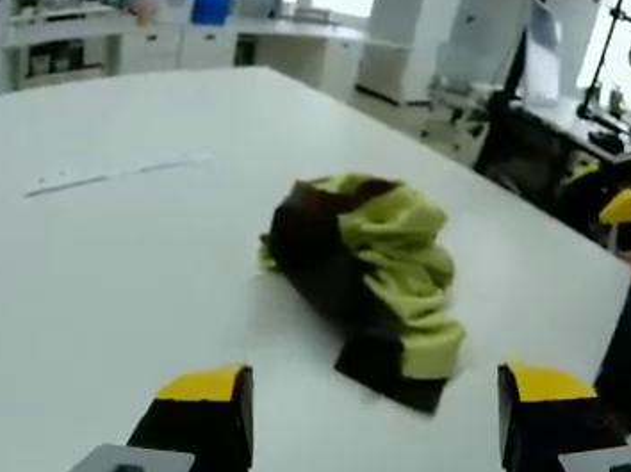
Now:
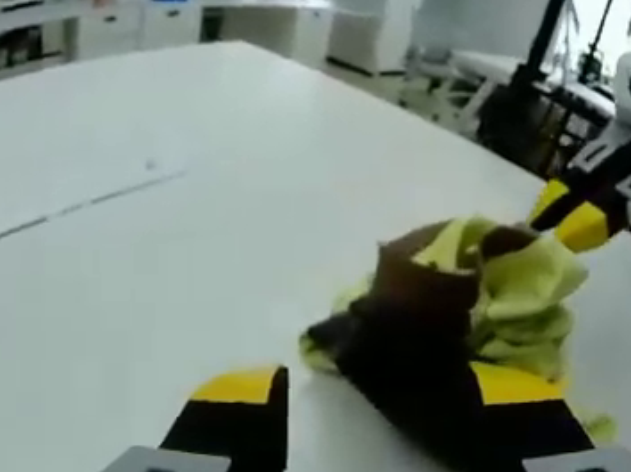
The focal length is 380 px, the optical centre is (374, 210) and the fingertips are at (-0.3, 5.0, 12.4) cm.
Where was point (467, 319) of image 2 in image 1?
[337, 223]
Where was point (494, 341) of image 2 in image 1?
[371, 251]
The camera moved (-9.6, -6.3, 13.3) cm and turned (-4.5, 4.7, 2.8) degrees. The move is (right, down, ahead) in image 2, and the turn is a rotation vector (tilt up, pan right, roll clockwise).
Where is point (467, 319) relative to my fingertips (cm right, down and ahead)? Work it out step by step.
Match in image 1: (337, 223)
Lens distortion: small
With the camera's turn undone = (337, 223) rotated by (4.5, -4.7, -2.8) degrees = (305, 196)
Disparity in x = 305 - 467 = -162 px
Pixels from centre = 305 - 374 = -69 px
Depth = (focal length · move right - pixels from centre · move ahead) / disparity = (380 · (-9.6) - (-69) · 13.3) / (-162) = (-3648 - (-917.7)) / (-162) = -2730.3 / (-162) = 16.9 cm
Right of the camera ≈ 4.4 cm
Down from the camera ≈ 5.1 cm
Offset = (right, down, depth) - fingertips = (4.4, 5.1, 16.9) - (-0.3, 5.0, 12.4) = (4.7, 0.1, 4.5) cm
Is that point where the fingertips would close? no
